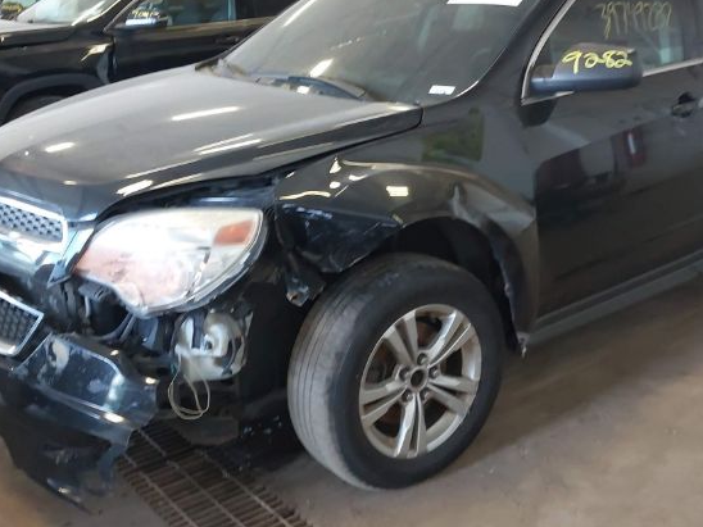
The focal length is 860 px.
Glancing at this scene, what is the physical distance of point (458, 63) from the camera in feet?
8.80

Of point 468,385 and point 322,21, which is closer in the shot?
point 468,385

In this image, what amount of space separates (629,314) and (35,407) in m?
2.58

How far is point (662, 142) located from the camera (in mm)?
2975

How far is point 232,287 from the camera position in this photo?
216cm

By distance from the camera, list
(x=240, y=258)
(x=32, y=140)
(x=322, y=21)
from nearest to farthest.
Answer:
(x=240, y=258) < (x=32, y=140) < (x=322, y=21)

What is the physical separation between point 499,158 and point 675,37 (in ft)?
3.36

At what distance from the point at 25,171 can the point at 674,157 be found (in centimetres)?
215

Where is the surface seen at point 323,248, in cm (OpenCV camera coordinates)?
(-7, -4, 227)

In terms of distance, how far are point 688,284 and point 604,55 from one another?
6.29 feet

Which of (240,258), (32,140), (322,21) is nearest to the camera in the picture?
(240,258)

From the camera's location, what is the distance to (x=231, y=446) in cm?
263

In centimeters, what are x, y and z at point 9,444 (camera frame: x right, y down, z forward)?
(-94, 50, 240)

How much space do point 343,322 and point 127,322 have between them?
56 centimetres

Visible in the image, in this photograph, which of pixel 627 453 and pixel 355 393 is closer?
pixel 355 393

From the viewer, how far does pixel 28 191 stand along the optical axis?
2309 mm

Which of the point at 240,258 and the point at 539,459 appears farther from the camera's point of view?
the point at 539,459

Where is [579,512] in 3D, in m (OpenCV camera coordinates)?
(0.66, 0.72, 2.54)

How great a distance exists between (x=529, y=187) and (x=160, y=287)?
3.83ft

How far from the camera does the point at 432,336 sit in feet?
8.43

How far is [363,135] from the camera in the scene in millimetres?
2411

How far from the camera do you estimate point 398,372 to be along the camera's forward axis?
248 cm

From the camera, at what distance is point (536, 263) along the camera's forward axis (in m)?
2.71
